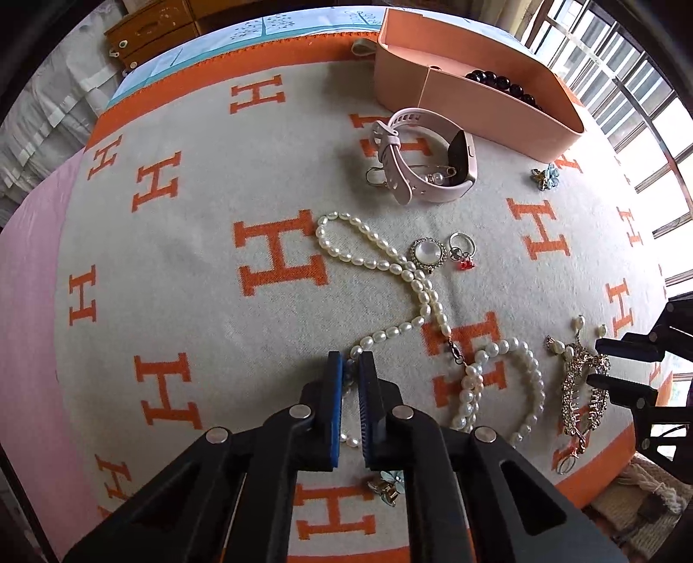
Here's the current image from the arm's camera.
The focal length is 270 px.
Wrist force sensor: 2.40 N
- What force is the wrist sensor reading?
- 2.40 N
- camera to the orange-and-cream blanket near (173, 269) distance pls
A rough figure will do.
- It's roughly 0.14 metres from the lens.
- Report the depth value at the pink smartwatch near (427, 163). A rough figure will do.
- 0.15 metres or so.
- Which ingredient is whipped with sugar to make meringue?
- Egg whites
- how far away is the point near (428, 254) from the camera in this shot
A rough figure will do.
- 0.14 metres or so.
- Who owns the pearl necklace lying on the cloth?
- I can't tell from the photo who owns it.
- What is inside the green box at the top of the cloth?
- The box is actually pink or peach rather than green, and it holds some dark, shiny beads.
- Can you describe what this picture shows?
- A black gripper reaches over a pale cloth patterned with orange letter H shapes, on which lie strings of pearl-like beads, a watch with a light band, other small jewelry and an open box.
